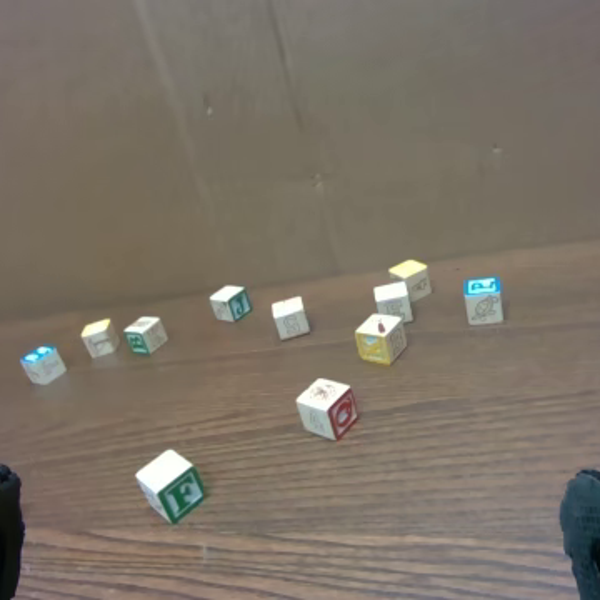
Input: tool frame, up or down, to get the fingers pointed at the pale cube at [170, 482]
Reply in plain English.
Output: For pointing at the pale cube at [170, 482], the required vertical shift in the gripper's own frame is down.
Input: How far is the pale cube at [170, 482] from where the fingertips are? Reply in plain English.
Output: Straight-line range from the fingertips to the pale cube at [170, 482]: 28.0 cm.
